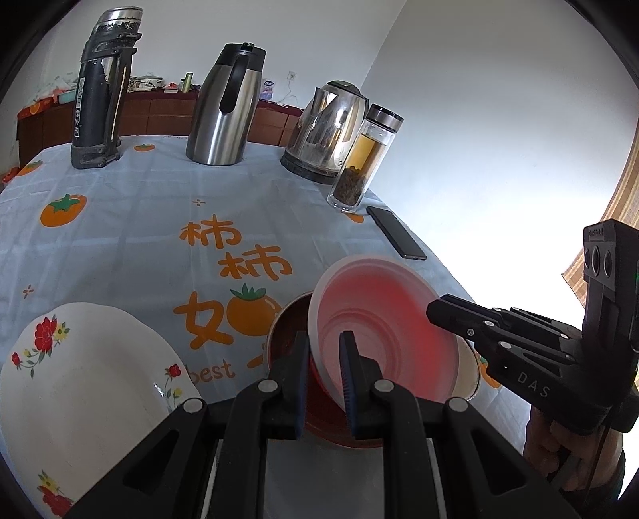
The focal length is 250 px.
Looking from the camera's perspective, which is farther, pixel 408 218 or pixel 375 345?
pixel 408 218

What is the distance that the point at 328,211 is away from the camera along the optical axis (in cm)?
44.7

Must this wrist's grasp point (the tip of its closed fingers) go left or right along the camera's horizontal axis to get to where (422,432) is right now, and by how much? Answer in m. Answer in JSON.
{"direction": "right", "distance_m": 0.028}

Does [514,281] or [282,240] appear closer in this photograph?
[282,240]

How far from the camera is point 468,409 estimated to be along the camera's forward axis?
0.060 meters

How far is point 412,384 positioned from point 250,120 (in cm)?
51.7

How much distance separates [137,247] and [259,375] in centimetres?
19.6

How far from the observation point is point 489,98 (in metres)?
1.052

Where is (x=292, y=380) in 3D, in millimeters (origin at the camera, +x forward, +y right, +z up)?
(83, -11, -38)

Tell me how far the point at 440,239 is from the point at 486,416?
156.5 centimetres

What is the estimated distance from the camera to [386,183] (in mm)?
1998

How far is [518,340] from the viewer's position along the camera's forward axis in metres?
0.102

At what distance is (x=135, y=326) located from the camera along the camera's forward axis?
0.420ft

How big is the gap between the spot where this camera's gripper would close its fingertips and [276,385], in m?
0.056

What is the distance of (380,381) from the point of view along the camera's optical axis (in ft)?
0.262

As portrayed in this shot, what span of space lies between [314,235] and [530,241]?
139.9 centimetres

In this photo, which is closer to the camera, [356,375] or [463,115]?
[356,375]

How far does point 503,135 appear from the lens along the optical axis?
1.054 m

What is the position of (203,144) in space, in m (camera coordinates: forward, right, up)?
(0.390, -0.234, 0.256)

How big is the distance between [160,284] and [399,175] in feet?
6.666

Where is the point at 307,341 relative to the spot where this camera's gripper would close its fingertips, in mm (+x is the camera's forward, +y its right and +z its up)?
(-18, -7, 4)

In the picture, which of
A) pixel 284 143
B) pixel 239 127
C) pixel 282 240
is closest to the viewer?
pixel 282 240

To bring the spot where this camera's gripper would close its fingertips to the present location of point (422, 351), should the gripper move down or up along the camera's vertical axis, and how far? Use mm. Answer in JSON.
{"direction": "down", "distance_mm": 22}

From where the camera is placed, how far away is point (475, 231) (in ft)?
4.431

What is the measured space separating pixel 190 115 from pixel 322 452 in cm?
217.7

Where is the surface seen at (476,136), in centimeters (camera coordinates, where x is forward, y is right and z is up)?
(122.4, 104.2, 93.6)

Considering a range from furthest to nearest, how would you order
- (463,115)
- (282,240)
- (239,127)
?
(463,115) > (239,127) > (282,240)
